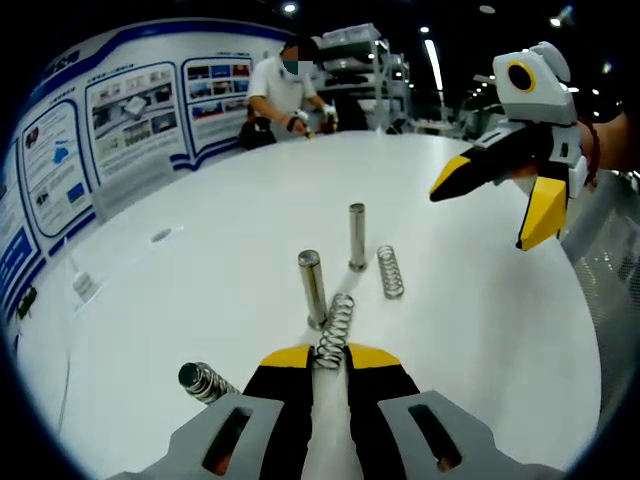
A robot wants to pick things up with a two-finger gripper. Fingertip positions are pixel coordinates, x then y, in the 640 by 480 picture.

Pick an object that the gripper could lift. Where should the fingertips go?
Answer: [[296, 283], [335, 310]]

